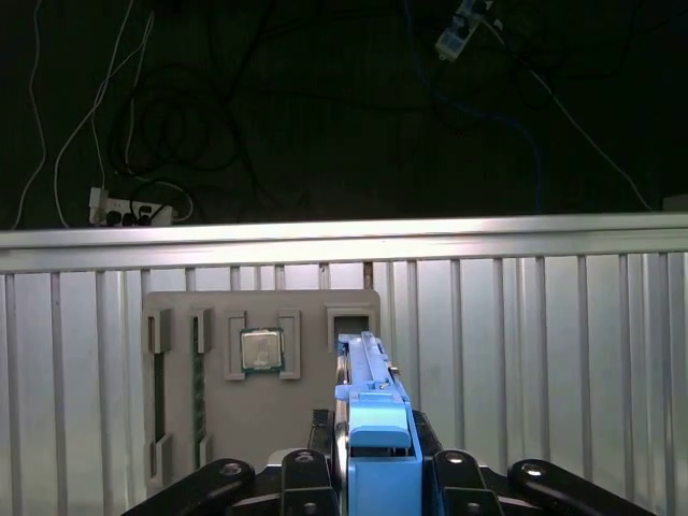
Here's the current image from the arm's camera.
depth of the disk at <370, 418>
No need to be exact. ~0.13 m
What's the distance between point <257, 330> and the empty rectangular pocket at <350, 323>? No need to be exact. ~0.08 m
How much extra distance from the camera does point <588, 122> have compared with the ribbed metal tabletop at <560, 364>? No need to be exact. ~0.86 m
